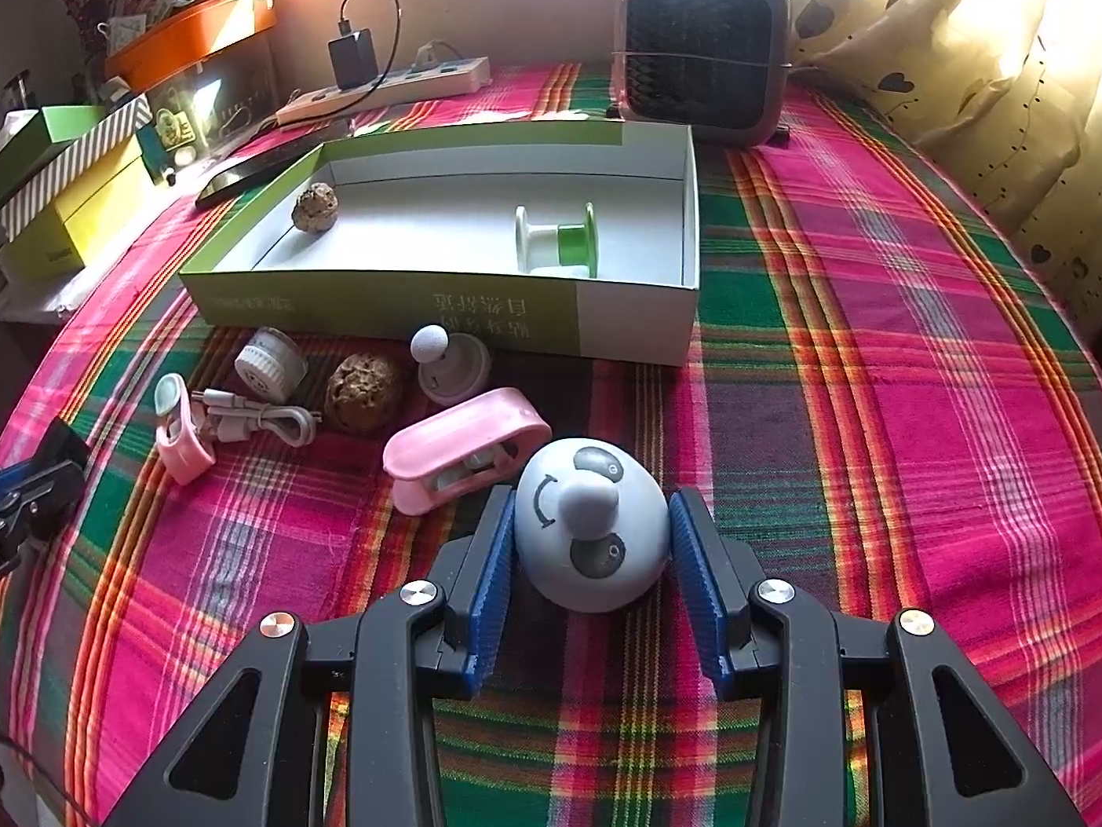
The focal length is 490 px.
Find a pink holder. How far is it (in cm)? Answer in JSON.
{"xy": [457, 452], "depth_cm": 12.0}
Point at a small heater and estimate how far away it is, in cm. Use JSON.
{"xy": [701, 27], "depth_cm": 23.5}
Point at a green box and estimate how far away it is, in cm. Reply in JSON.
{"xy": [417, 247], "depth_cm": 22.0}
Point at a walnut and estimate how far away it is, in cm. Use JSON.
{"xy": [317, 204], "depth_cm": 22.2}
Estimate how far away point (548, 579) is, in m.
0.10
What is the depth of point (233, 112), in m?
0.45
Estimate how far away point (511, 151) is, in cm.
25.3
